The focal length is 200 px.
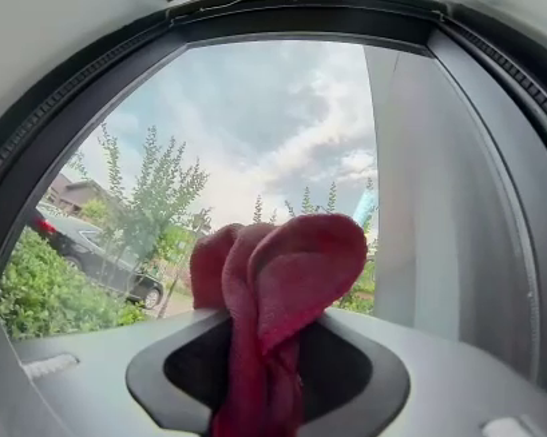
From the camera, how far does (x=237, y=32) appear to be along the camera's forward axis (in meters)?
0.40

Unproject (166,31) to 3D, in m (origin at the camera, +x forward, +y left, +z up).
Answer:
(0.367, 0.283, 0.481)

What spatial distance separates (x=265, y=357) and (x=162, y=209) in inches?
127.44

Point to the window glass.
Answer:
(250, 135)

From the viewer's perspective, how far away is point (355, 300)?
1.93m

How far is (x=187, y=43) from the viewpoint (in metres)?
0.45

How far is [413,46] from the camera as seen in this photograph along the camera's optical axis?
318mm

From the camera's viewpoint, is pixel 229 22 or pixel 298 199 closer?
pixel 229 22

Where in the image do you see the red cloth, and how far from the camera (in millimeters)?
(265, 309), 85 millimeters

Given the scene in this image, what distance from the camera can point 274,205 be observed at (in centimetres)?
260.9

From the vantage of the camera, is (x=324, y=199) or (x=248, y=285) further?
(x=324, y=199)

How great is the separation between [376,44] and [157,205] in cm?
318.0

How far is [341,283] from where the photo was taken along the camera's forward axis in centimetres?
7.9

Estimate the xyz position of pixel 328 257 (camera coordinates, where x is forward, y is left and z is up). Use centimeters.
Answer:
(8.9, -2.5, -1.8)

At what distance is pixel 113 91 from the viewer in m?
0.31

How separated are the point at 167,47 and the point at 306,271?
2.077ft

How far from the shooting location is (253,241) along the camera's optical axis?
10.6 centimetres

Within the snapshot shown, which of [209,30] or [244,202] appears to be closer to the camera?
[209,30]
